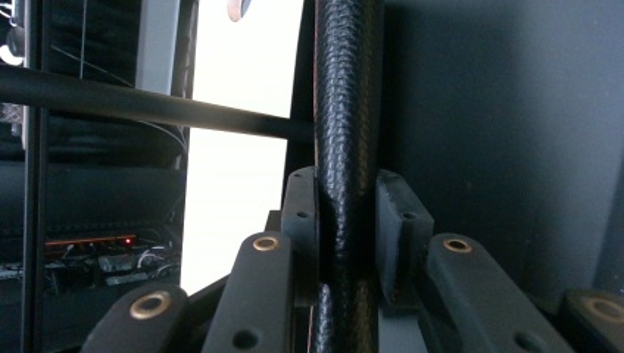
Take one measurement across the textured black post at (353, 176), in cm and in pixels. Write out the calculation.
Actual size ≈ 1.7 cm
Endpoints: (318, 176), (374, 176)
Size in the image = 374 - 318 = 56 px
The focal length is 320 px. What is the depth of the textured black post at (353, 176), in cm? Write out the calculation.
Distance from the camera = focal length · actual size / size in the image = 320 · 1.7 / 56 = 9.7 cm
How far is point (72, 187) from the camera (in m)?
1.329
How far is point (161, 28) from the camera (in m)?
1.329
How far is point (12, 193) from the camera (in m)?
1.283
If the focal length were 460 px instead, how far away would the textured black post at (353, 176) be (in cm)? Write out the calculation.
Distance from the camera = focal length · actual size / size in the image = 460 · 1.7 / 56 = 14.0 cm
